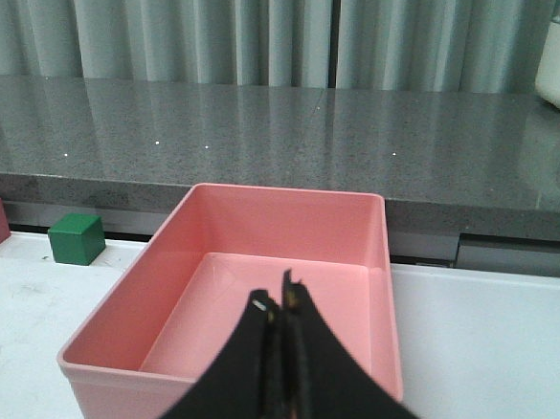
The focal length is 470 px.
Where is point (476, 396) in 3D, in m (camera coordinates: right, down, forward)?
(0.176, 0.168, 0.437)

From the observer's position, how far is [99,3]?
1188 mm

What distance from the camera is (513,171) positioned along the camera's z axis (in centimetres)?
67.0

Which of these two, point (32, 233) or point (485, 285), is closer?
point (485, 285)

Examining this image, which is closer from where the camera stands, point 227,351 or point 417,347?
point 227,351

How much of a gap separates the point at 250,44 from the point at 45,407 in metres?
0.959

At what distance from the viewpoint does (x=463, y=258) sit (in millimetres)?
619

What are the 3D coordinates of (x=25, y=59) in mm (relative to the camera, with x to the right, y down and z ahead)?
(-718, -423, 1315)

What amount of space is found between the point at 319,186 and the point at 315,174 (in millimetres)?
41

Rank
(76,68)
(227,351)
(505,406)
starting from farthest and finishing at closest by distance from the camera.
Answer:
(76,68) > (505,406) > (227,351)

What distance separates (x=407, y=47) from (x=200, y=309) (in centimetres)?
85.4

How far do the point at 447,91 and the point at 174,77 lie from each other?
2.284 ft

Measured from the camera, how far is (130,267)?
43.2 centimetres

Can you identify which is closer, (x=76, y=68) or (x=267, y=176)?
(x=267, y=176)

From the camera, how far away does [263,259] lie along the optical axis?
0.623 m

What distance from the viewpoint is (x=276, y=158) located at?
716 mm

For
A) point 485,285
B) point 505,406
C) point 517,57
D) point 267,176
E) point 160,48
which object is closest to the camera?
point 505,406

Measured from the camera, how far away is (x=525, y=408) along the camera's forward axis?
0.425m

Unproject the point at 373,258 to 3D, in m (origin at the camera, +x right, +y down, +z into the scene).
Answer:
(0.108, 0.057, 0.550)

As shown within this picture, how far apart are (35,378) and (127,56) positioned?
1027 mm

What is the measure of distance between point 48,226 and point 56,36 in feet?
2.559

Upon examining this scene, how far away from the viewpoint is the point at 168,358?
46.7cm

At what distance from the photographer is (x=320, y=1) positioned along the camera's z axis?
3.571ft
